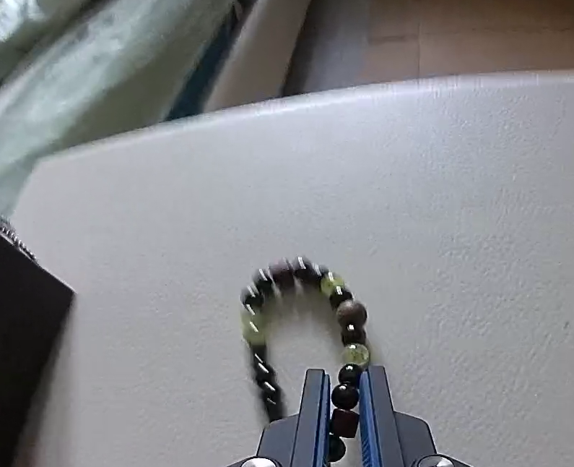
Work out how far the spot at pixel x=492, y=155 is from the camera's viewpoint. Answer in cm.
Roughly 16.3 centimeters from the viewpoint.

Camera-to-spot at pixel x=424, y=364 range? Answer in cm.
Estimated at 13.1 centimeters.

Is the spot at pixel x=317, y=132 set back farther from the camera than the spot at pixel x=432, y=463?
yes

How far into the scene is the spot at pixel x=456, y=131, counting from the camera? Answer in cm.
Looks like 17.7 centimeters.

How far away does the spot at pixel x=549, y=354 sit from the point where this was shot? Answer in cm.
Somewhere near 11.6 centimeters.

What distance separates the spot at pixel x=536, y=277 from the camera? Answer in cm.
The depth is 13.1 centimeters.

